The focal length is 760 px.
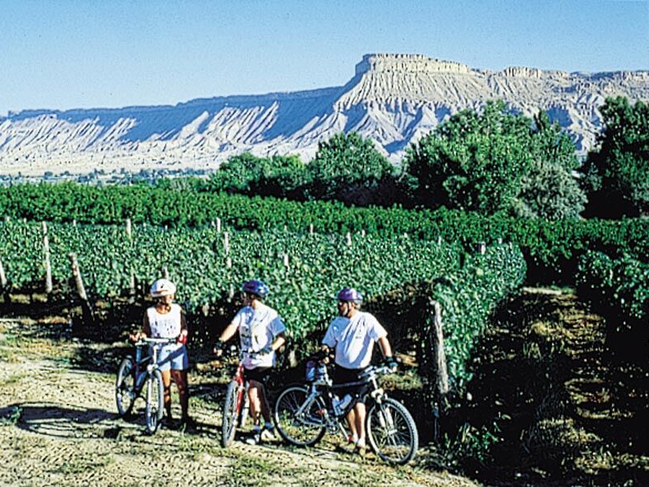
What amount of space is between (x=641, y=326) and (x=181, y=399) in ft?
21.5

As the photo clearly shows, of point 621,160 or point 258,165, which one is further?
point 258,165

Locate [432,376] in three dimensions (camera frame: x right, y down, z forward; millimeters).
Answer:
(1196, 1477, 8385)

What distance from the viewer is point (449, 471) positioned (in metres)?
7.17

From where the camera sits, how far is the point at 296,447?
289 inches

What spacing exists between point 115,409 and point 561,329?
8993 millimetres

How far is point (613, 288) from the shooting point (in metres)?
12.9

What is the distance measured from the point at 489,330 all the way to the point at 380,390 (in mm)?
7181

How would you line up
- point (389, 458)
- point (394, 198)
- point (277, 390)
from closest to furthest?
point (389, 458), point (277, 390), point (394, 198)

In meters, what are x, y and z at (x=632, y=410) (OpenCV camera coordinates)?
(3.73, 2.02, 9.19)

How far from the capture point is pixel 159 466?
6720mm

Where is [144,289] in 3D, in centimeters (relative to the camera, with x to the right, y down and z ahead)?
(-370, 94, 1553)

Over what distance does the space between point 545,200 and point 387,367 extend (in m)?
33.3

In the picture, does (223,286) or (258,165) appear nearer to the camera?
(223,286)

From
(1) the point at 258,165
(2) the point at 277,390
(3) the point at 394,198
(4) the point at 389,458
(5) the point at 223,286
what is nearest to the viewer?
(4) the point at 389,458

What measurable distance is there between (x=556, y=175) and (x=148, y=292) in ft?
91.7

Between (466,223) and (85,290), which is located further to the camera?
(466,223)

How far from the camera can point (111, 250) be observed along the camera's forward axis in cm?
1627

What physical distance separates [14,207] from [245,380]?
3493 centimetres

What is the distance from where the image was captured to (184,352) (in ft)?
24.8

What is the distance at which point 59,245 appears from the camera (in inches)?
699

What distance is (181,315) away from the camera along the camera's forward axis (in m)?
7.57

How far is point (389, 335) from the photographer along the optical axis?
12861 mm
